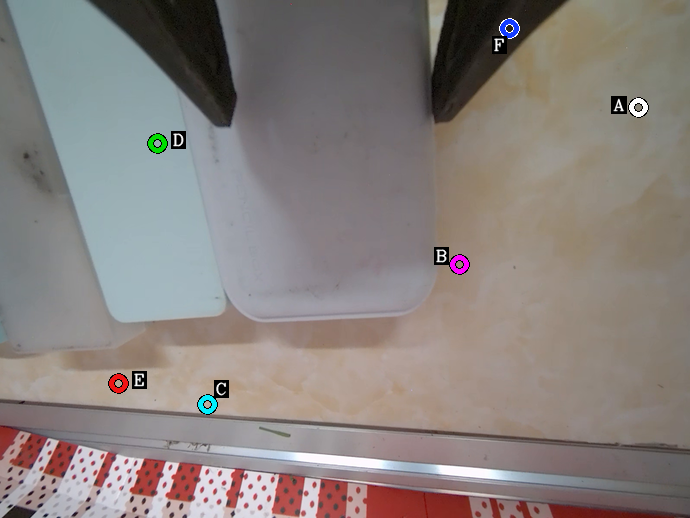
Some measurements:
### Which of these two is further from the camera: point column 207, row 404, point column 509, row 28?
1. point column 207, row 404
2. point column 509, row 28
1.

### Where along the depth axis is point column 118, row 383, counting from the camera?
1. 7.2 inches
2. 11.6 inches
1.

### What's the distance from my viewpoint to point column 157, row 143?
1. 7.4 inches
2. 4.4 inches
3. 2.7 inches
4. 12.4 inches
2.

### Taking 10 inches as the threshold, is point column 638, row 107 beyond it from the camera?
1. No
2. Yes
1.

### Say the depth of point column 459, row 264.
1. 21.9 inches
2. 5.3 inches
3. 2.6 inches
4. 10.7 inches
2.

